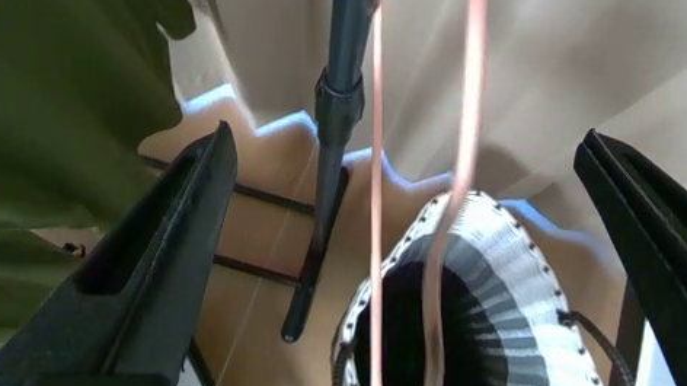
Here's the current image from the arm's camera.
d(pixel (281,142), pixel (299,197)) (cm):
12.8
pixel (281,142) distance to camera (cm):
104.2
true distance pixel (300,289) to pixel (259,142) (cm):
32.6
